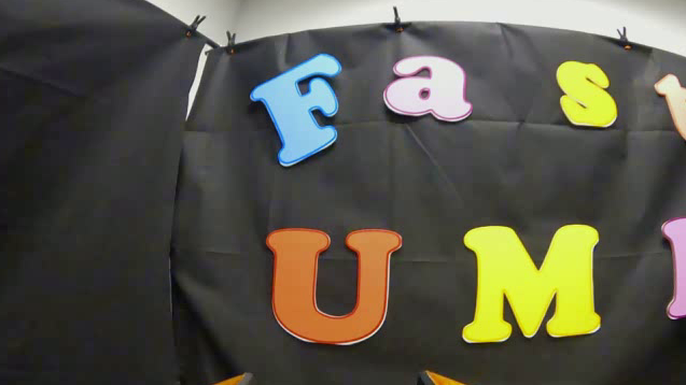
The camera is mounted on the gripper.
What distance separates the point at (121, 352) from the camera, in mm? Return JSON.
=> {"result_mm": 607}
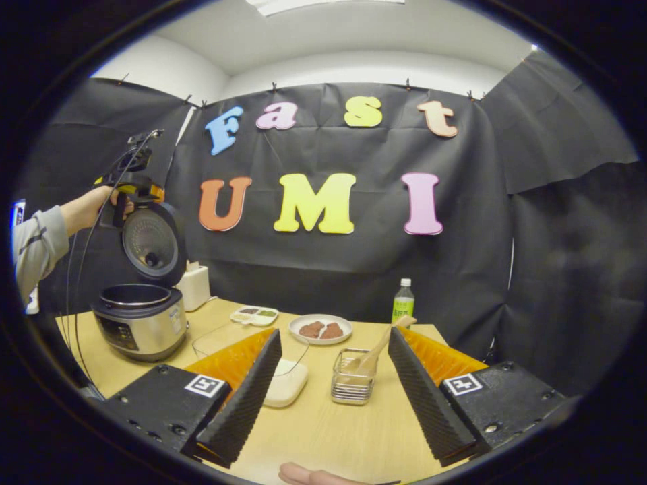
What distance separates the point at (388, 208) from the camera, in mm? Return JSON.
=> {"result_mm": 874}
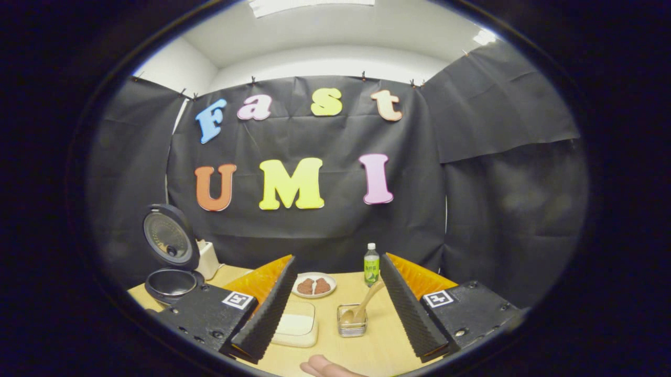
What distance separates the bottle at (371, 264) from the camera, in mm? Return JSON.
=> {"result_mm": 601}
